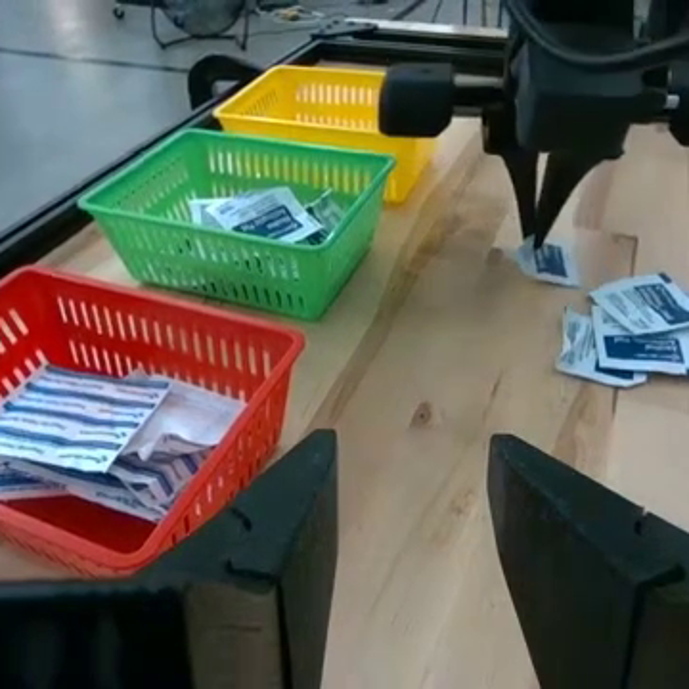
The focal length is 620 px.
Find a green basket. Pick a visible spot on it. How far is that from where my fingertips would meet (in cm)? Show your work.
Where the fingertips would meet: at (420, 458), depth ~ 11.0 cm
Green basket: at (253, 270), depth ~ 32.7 cm
Forward = object depth - fingertip depth = 32.7 - 11.0 = 21.7 cm
Right of the fingertips ~ -6.8 cm
Down from the fingertips ~ -6.1 cm
Straight-line distance = sqrt(forward**2 + right**2 + down**2) = sqrt(21.7**2 + (-6.8)**2 + (-6.1)**2) = 23.5 cm
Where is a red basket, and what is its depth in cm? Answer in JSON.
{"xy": [79, 324], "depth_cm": 29.4}
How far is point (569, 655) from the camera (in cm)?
7.5
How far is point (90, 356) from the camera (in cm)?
30.1
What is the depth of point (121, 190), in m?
0.364
